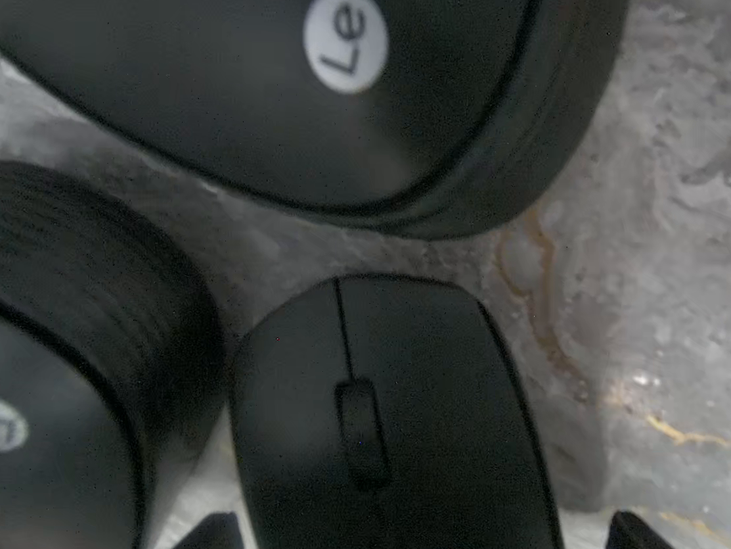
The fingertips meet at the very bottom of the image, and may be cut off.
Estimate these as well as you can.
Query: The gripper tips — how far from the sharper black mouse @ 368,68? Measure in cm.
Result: ~9 cm.
